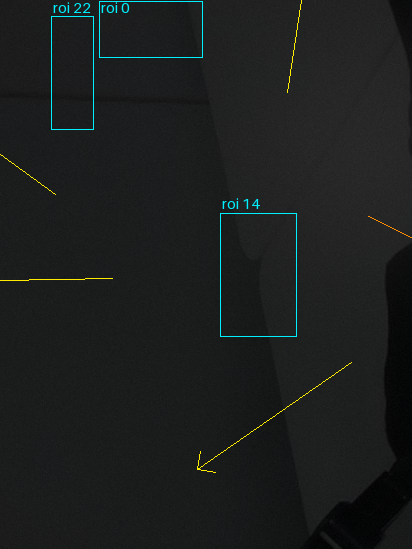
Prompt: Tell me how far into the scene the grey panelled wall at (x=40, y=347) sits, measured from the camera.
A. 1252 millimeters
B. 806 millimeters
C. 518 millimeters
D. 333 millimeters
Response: B. 806 millimeters

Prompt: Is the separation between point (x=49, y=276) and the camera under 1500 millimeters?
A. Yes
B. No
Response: A. Yes

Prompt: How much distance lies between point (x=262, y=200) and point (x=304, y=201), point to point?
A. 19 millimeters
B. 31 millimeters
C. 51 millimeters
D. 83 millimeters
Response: D. 83 millimeters

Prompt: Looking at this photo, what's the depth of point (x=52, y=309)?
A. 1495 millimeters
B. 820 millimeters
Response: B. 820 millimeters

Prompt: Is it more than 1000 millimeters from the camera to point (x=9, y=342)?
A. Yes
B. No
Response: B. No

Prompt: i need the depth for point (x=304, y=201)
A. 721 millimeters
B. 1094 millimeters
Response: A. 721 millimeters

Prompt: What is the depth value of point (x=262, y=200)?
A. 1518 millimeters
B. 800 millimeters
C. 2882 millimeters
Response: B. 800 millimeters

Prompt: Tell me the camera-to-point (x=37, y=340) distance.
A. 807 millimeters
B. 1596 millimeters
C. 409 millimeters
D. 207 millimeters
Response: A. 807 millimeters

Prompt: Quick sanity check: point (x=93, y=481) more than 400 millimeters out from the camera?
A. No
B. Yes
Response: B. Yes

